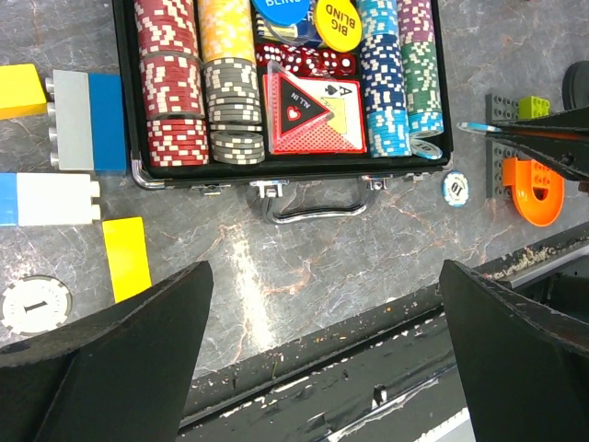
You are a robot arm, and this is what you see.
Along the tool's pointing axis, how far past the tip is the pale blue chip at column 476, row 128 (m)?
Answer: 0.186 m ahead.
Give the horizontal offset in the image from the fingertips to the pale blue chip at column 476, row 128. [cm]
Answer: That's 12.2 cm to the right.
